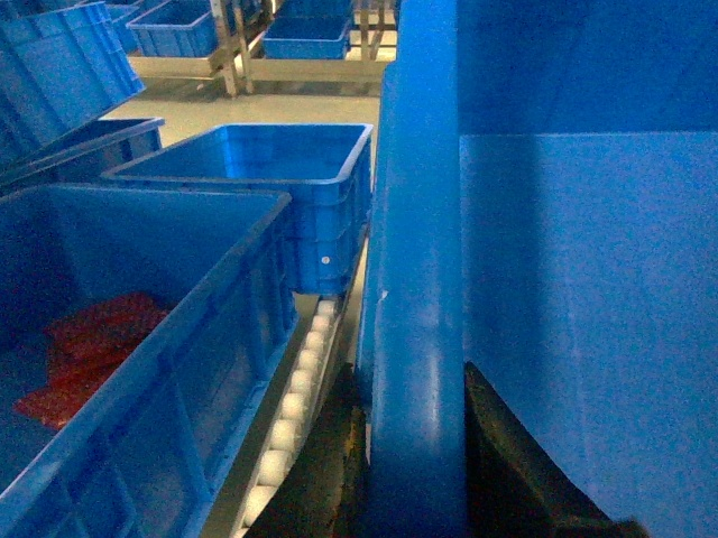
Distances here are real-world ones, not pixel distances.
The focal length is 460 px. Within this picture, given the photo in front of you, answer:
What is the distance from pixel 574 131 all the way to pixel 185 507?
36.8cm

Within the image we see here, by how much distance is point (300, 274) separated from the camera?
0.600 meters

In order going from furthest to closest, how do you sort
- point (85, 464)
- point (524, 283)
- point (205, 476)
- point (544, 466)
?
point (205, 476) > point (524, 283) > point (85, 464) > point (544, 466)

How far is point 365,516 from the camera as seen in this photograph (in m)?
0.072

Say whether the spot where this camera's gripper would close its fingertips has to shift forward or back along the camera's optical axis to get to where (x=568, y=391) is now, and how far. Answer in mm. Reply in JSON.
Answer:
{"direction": "forward", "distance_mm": 128}

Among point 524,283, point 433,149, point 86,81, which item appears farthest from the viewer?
point 86,81

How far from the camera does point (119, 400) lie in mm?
229

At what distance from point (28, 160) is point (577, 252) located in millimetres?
755

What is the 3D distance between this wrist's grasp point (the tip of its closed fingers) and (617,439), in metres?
0.170

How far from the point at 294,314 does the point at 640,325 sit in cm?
39.9

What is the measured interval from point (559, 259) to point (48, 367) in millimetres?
488

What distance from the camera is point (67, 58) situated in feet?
2.458

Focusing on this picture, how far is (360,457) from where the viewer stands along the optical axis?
0.224 feet

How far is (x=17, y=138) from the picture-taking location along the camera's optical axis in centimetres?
64.2

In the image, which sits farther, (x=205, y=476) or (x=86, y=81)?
(x=86, y=81)

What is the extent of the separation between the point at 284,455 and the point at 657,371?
301mm

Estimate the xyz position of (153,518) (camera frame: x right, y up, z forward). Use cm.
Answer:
(-13.1, -14.5, 27.3)

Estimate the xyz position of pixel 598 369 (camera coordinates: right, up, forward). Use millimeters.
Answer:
(117, -46, 232)

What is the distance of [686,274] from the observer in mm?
250

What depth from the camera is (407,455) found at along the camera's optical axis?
0.073m

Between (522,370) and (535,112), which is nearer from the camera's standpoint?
(522,370)

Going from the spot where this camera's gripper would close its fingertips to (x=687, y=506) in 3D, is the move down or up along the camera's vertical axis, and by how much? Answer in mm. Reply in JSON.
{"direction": "down", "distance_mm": 78}

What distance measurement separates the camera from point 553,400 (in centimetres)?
22.7

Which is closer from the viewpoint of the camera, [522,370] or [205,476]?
[522,370]

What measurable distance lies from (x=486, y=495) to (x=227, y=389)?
34.8cm

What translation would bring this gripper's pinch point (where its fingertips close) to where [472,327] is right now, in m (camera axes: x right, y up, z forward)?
(0.048, -0.004, 0.149)

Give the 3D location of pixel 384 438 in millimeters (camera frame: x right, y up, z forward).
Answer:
(2, -26, 75)
